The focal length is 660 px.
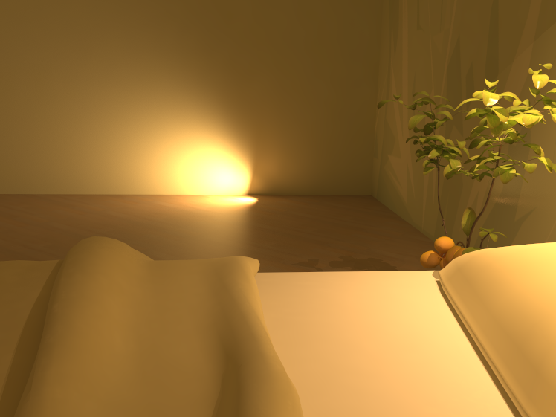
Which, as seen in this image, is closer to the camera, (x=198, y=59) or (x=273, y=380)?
(x=273, y=380)

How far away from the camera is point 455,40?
10.7 ft

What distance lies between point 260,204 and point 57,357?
331 cm

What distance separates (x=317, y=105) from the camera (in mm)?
4499

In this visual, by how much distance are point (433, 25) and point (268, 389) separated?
10.0 feet

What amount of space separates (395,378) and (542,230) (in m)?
1.53

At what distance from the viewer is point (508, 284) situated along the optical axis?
135cm

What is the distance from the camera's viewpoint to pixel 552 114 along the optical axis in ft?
5.57

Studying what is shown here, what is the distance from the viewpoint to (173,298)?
1425 millimetres

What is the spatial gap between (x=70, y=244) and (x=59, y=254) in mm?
177

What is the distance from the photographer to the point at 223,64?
4.35m

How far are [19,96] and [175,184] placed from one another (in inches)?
45.3

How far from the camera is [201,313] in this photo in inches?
52.7

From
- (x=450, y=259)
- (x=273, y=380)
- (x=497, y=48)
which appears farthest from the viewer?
(x=497, y=48)

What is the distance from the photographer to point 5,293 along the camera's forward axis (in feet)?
4.63

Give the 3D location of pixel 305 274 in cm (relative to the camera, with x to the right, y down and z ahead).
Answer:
(7, 17, 173)

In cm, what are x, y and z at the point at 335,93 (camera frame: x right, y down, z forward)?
(39, -79, 450)

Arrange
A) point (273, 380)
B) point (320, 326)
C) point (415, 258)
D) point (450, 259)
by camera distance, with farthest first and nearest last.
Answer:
point (415, 258)
point (450, 259)
point (320, 326)
point (273, 380)

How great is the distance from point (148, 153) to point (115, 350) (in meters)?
3.39

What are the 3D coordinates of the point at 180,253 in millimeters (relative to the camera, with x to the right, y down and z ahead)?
(-470, 217, 3171)

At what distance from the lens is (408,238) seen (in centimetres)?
358

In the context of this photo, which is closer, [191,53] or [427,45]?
[427,45]

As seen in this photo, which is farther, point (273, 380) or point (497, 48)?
point (497, 48)
